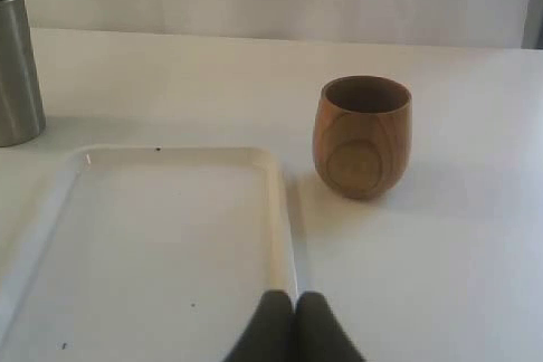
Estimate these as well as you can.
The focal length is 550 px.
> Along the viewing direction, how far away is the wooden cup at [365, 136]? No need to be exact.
around 16 inches
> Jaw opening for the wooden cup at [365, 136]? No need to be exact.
around 3 inches
